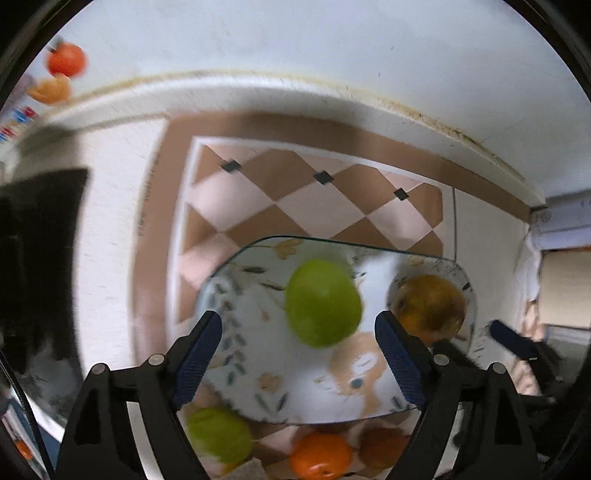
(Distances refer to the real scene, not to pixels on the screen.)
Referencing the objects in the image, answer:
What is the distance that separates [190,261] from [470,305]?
0.923 feet

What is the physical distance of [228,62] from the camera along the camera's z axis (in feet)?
0.432

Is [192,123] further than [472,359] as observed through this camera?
No

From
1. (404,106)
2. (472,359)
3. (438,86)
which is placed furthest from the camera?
(472,359)

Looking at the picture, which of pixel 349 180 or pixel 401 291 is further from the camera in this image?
pixel 349 180

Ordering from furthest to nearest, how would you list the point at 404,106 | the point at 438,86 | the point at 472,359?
1. the point at 472,359
2. the point at 404,106
3. the point at 438,86

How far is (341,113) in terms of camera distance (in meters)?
0.182

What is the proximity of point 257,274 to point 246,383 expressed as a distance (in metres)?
0.095

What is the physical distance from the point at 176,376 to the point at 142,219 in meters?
0.163

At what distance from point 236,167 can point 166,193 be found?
6.8cm

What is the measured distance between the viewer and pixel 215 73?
0.143 meters

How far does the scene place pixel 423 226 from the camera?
8.28 inches

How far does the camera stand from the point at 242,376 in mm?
164

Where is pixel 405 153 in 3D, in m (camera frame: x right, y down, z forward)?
(0.119, -0.106, 0.211)

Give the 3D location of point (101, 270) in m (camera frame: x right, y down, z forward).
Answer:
(-0.192, 0.020, 0.161)

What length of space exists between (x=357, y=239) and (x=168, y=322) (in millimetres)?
185

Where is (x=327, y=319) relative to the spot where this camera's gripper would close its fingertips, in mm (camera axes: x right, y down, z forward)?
(19, 8, 6)

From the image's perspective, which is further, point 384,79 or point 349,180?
point 349,180

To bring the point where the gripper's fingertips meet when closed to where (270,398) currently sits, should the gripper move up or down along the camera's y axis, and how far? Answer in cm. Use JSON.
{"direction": "down", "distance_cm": 9.3}

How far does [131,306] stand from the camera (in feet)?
0.540

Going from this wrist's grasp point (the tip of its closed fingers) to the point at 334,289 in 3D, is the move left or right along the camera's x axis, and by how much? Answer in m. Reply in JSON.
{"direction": "right", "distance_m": 0.024}

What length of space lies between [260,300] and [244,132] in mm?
151

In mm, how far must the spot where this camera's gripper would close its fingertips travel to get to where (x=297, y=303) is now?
11

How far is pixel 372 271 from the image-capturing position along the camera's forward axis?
0.601 feet

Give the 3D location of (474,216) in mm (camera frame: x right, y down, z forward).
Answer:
(232, -44, 225)

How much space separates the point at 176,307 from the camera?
0.564 ft

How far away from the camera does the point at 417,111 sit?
0.553 feet
